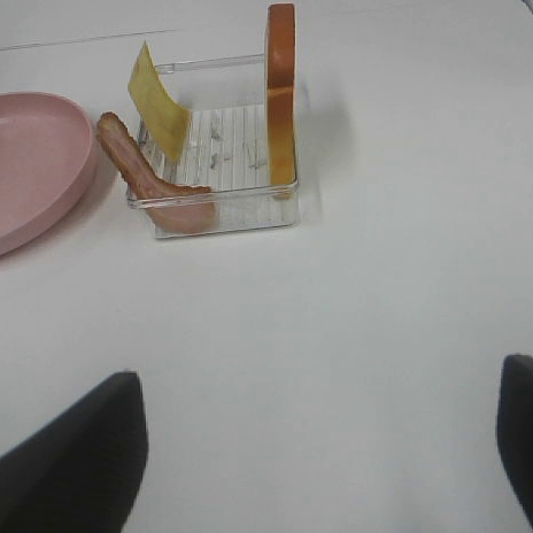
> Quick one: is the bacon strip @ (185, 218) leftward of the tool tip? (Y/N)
Y.
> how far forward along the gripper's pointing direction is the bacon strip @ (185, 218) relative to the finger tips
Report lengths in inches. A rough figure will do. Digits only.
13
